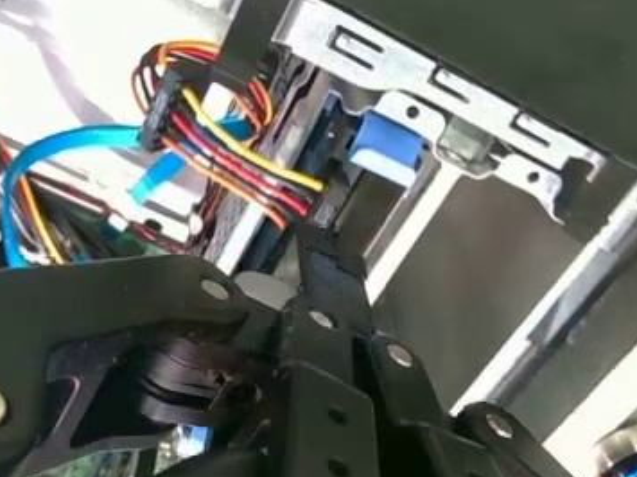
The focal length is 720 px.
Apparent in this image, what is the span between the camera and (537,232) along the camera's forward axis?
0.814 ft

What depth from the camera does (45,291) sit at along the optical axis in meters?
0.089

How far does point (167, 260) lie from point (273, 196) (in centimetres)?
7.7

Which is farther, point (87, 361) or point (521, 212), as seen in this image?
point (521, 212)

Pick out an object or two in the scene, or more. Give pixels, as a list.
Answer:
- multicoloured power wire [234, 162]

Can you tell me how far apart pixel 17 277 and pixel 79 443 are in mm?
26

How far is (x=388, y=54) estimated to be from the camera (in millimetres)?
159

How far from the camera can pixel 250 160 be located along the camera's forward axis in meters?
0.183

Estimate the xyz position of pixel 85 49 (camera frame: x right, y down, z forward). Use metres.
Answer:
(-0.105, -0.084, 0.321)

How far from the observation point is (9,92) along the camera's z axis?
1.075 ft

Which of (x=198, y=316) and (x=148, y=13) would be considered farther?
(x=148, y=13)

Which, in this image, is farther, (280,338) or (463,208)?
(463,208)

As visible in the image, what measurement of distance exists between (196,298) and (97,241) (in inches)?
7.65

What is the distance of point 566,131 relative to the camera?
16.9 centimetres

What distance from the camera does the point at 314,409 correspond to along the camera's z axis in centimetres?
8.8

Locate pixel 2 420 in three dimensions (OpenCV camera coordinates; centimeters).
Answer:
(-3.1, 1.8, 6.6)

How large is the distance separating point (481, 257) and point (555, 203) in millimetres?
96

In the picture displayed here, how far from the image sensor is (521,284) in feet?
0.805
